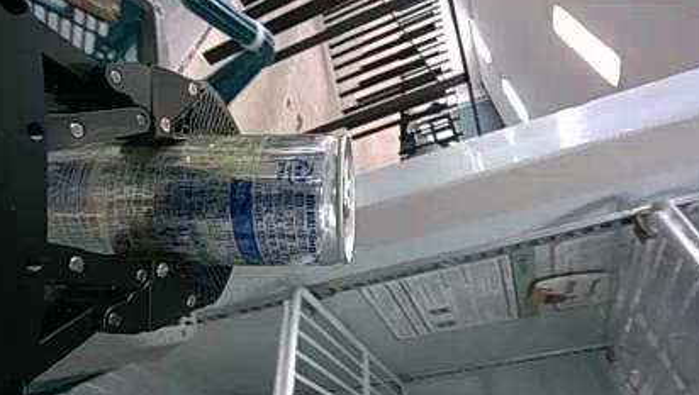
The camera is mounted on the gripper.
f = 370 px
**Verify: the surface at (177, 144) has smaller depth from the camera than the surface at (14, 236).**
No.

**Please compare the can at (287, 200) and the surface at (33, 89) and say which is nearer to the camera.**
surface at (33, 89)

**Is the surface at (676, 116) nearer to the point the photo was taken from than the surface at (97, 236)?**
No.

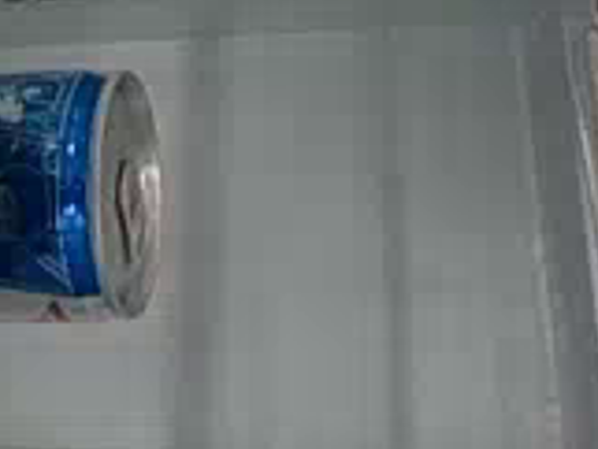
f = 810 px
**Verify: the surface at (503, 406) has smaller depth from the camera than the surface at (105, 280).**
No.

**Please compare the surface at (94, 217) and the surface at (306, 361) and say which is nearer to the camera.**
surface at (94, 217)

